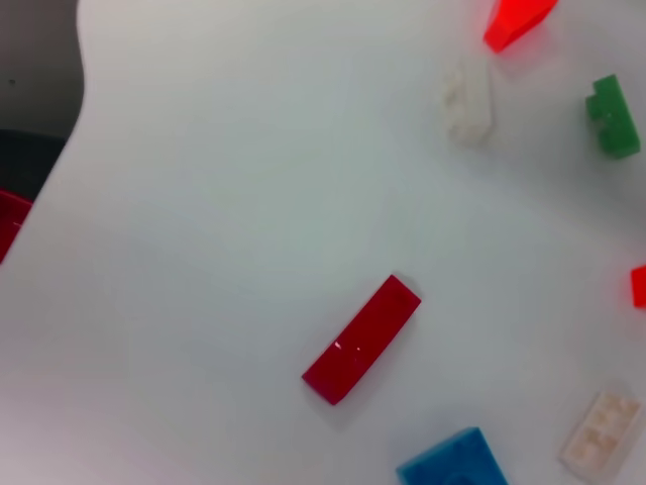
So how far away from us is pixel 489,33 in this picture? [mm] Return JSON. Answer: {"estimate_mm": 268}
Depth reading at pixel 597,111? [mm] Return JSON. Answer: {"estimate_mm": 260}
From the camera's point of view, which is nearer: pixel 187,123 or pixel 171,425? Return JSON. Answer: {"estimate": "pixel 171,425"}
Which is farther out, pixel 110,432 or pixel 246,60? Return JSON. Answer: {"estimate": "pixel 246,60"}
